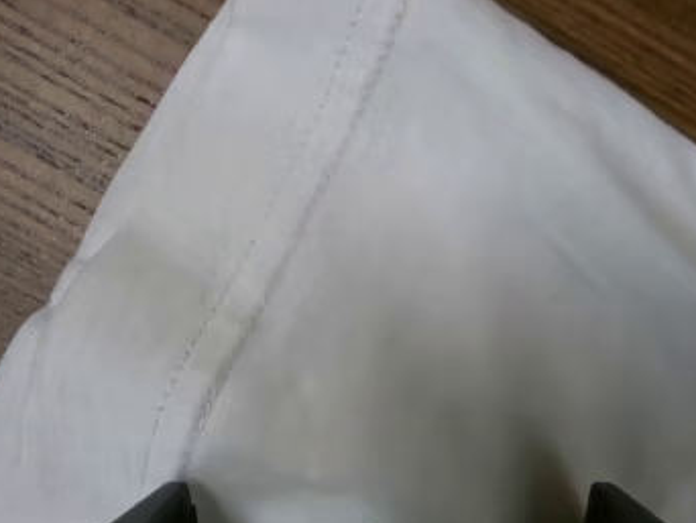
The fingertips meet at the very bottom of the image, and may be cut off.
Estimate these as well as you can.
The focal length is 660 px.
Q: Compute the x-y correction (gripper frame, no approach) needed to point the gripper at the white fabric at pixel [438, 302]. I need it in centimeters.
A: 0.8 right and 2.1 up
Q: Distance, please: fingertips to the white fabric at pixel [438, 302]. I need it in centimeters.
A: 3.5
